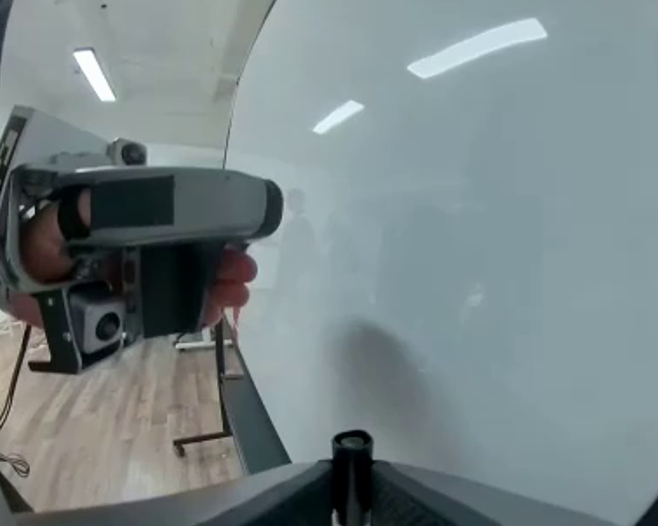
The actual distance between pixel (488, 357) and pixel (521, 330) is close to 2 centimetres.
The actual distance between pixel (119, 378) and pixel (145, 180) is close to 266 centimetres.
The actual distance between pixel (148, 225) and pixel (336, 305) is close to 15 centimetres.
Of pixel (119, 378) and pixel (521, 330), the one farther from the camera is pixel (119, 378).
